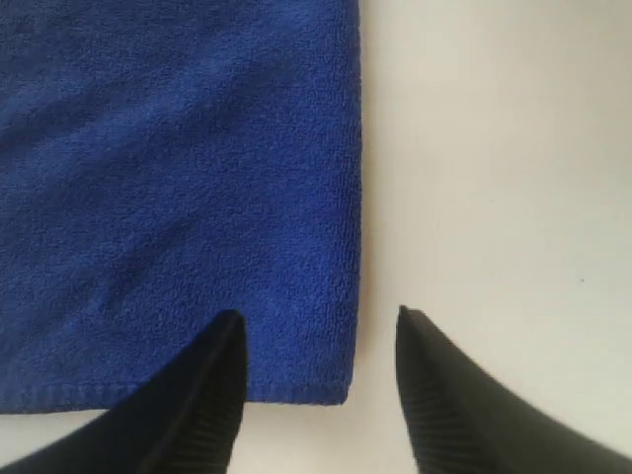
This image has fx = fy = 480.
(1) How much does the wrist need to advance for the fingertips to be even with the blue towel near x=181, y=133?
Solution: 71 millimeters
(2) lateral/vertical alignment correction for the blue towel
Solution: 49 millimeters left, then 38 millimeters up
